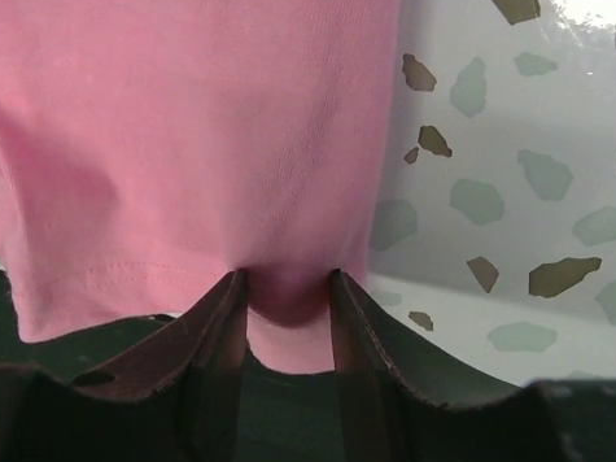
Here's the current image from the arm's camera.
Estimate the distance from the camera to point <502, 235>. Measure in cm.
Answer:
13.9 cm.
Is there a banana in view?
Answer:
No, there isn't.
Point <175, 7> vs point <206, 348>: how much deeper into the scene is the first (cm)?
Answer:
2.4 cm.
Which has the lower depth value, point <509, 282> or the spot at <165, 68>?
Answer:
The spot at <165, 68>.
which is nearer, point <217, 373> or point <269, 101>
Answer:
Point <217, 373>.
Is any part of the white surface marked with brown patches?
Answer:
Yes, it has brown patches.
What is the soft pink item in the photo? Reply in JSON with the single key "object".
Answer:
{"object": "cloth"}
